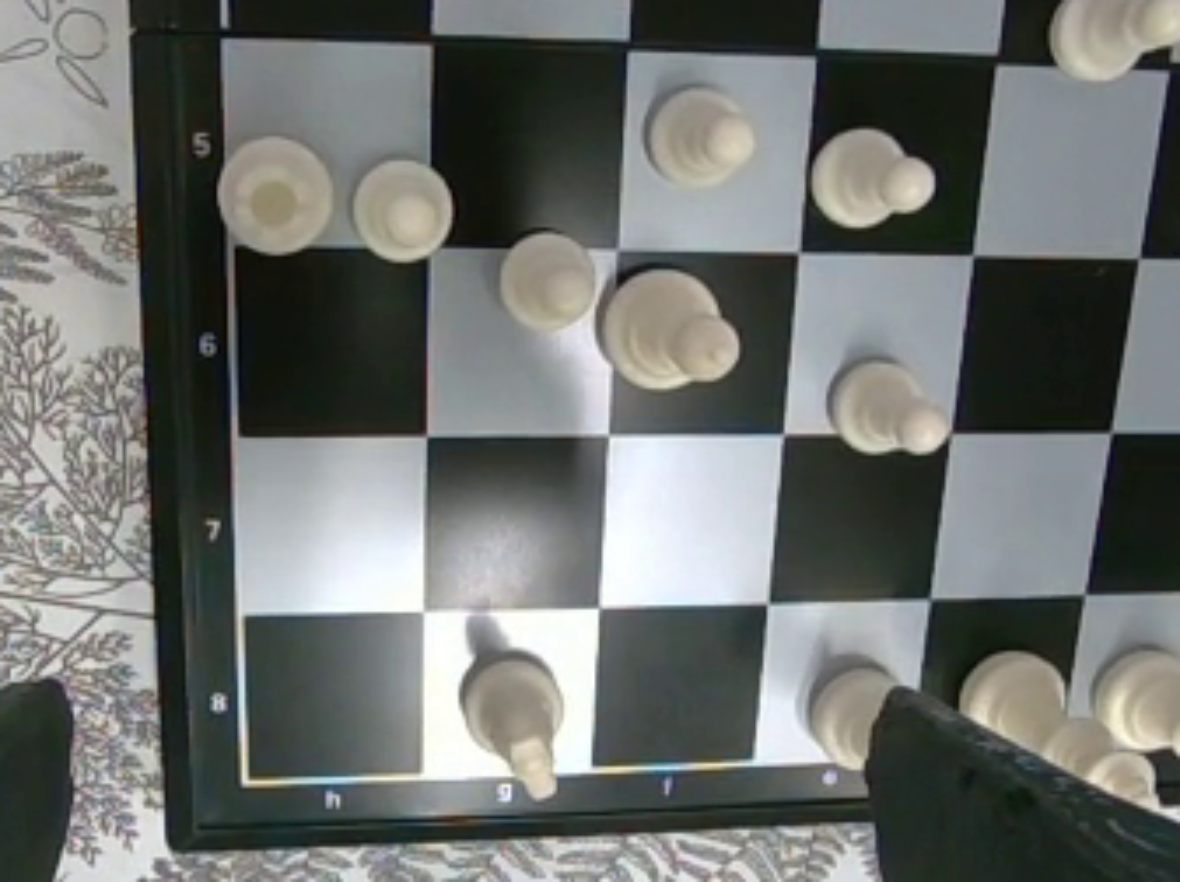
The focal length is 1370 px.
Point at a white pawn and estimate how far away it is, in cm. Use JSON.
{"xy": [1108, 22], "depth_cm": 21.9}
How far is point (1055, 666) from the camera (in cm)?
26.3
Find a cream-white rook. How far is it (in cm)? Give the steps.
Position in the image: (702, 141)
Edge pixels: (702, 89), (702, 187)
Span in pixels = 187 − 89 = 98 px
True span ≈ 1.6 cm
Distance from the camera = focal length × true span / span in pixels = 1370 × 1.6 / 98 = 22.4 cm
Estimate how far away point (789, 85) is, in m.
0.22
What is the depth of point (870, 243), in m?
0.23
